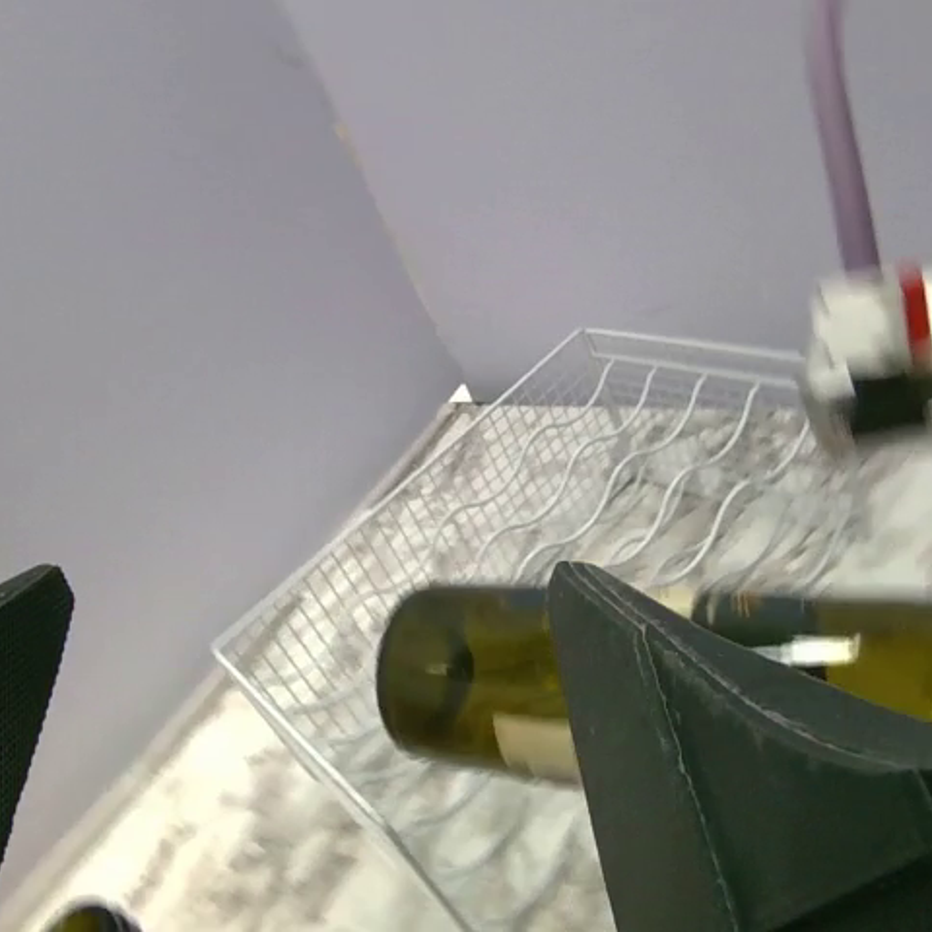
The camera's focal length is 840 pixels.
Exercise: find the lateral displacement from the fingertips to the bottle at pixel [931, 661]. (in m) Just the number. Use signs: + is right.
0.171

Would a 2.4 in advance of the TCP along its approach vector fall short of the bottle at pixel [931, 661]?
No.

